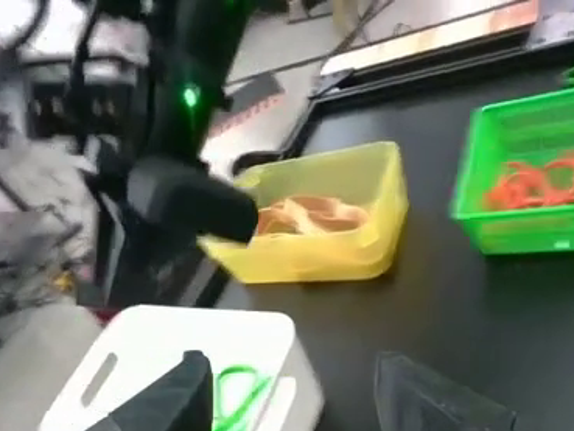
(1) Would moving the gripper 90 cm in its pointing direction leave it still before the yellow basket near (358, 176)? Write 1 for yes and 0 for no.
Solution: 0
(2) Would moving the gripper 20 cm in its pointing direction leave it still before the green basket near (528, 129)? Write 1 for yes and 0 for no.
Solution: 1
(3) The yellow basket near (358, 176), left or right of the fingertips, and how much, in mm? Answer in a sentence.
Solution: Measured sideways from the fingers, the position of the yellow basket near (358, 176) is 99 mm to the right.
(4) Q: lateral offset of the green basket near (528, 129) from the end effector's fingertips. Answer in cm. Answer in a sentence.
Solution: The left/right displacement of the green basket near (528, 129) relative to the tool tip is 23.9 cm to the right.
